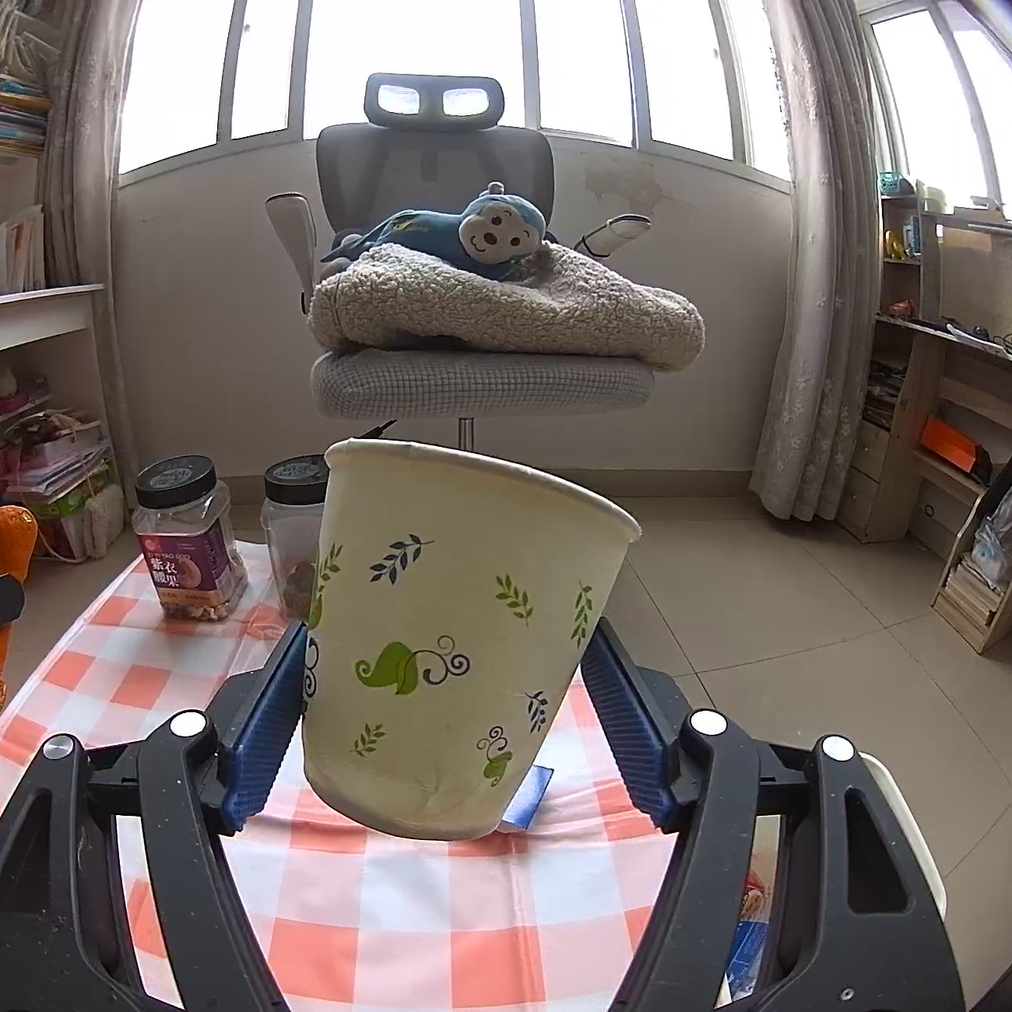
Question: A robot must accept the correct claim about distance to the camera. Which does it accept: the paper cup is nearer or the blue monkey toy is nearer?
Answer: the paper cup is nearer

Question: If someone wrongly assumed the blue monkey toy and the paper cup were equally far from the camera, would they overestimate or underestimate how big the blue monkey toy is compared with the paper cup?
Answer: underestimate

